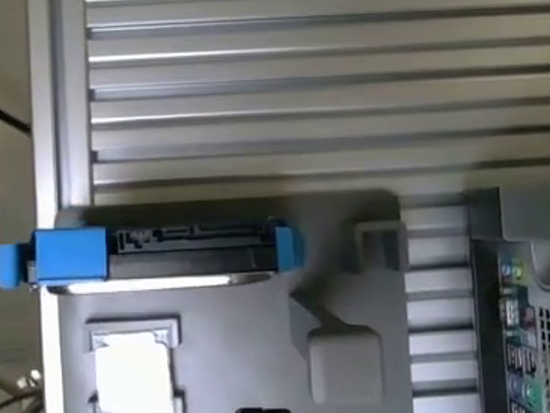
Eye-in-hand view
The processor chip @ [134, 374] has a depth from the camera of 34.7 cm.
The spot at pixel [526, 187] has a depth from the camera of 30.7 cm.
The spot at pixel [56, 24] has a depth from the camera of 37.6 cm.
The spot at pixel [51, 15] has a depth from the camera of 37.3 cm.
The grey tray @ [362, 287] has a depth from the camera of 37.7 cm.
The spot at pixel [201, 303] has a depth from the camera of 36.6 cm.
